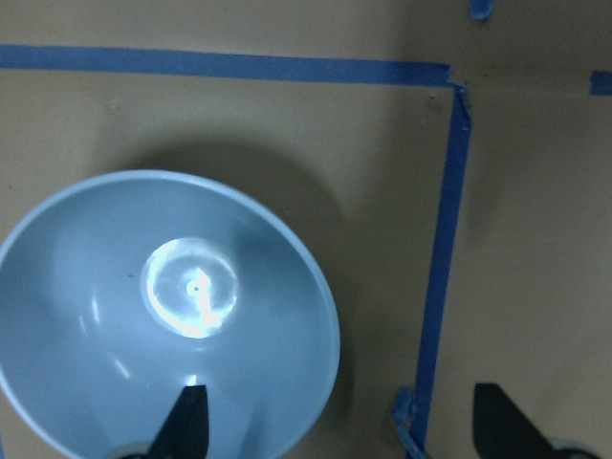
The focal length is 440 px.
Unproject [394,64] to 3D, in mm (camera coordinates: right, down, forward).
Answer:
(37, -71, 192)

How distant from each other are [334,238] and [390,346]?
6.7 cm

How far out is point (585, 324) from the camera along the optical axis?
0.231 m

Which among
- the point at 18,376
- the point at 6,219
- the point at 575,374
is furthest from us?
the point at 575,374

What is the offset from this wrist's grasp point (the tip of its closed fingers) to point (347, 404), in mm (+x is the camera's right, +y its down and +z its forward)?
(9, 39, 83)

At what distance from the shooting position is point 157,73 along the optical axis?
0.631 feet

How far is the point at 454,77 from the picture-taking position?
19.4 centimetres

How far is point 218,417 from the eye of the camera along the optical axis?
21.1 cm

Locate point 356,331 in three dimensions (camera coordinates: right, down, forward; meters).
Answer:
(0.024, 0.053, 0.231)

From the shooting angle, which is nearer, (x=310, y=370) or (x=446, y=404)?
(x=310, y=370)

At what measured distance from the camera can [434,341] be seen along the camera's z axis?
0.232 metres

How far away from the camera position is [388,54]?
191 millimetres

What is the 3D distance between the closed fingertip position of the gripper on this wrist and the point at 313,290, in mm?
41

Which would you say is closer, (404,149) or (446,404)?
(404,149)

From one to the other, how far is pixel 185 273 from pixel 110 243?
38 mm

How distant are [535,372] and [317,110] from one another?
0.595 ft

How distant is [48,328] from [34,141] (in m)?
0.085

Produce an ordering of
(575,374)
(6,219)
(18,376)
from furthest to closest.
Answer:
(575,374) > (6,219) > (18,376)

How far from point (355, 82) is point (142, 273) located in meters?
0.136

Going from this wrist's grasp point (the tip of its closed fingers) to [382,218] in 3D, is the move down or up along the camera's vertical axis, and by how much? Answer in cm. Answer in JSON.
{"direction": "up", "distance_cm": 6.3}

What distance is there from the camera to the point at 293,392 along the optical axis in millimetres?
194

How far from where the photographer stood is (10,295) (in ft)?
0.579

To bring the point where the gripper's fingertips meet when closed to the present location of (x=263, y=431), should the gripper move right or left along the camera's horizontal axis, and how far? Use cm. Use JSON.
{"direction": "left", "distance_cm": 3.3}

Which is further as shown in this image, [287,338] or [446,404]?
[446,404]

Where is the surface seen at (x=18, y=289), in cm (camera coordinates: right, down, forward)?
(-11.8, 2.4, 17.9)

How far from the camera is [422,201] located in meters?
0.210

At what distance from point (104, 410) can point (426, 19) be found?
22.6 centimetres
